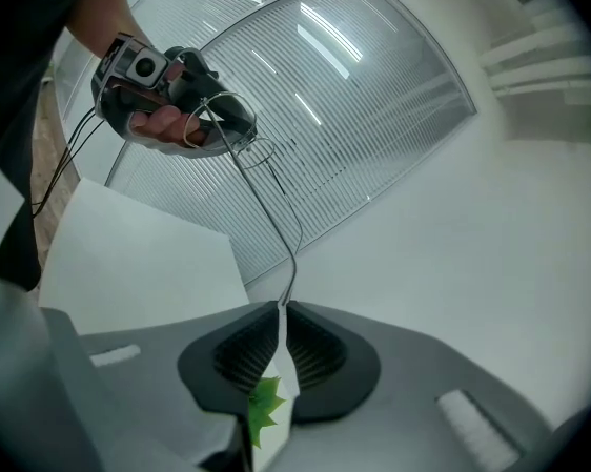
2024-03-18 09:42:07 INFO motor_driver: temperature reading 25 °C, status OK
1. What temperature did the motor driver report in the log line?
The motor driver reported a temperature of 25 °C.
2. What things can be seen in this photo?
A pair of thin wire glasses, a person's hand with a dark handheld device, black gripper fingers, a green leaf-like shape, white panels and a ribbed window-like panel.
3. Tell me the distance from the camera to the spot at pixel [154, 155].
51.1 cm.
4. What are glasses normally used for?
Helping someone see clearly
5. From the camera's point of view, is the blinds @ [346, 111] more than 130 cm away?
no
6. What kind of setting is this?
An indoor room with white walls
